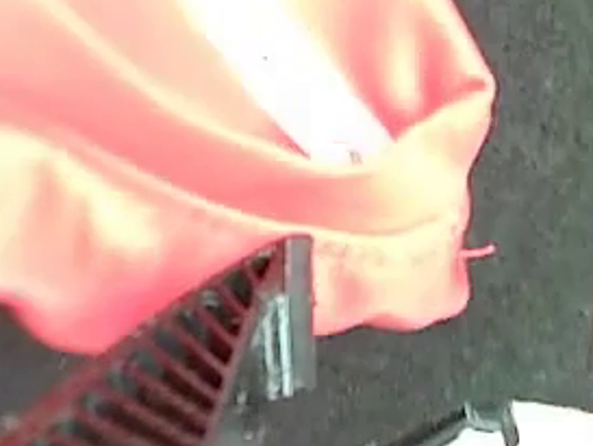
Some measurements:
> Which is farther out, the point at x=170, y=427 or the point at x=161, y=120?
the point at x=161, y=120
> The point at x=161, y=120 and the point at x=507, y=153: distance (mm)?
about 63 millimetres
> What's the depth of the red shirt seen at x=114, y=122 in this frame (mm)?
about 154 millimetres
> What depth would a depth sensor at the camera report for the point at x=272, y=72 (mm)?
about 161 millimetres
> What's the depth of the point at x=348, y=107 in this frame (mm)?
about 164 millimetres
